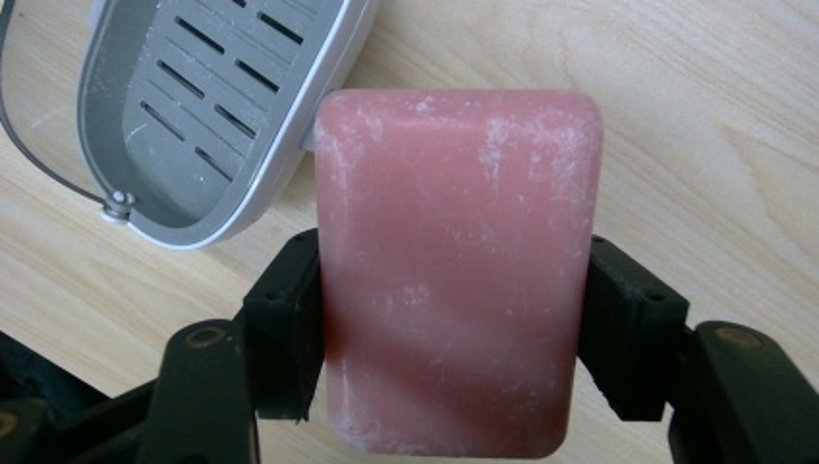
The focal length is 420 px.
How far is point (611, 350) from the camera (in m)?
0.076
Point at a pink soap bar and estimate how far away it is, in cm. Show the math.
Position in the image: (458, 171)
Edges: (323, 274), (584, 274)
Span in the image = 584 − 323 = 261 px
Actual span ≈ 4.9 cm
Depth = focal length × actual span / span in the image = 420 × 4.9 / 261 = 7.9 cm
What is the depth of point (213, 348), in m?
0.065
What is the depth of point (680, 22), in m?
0.149
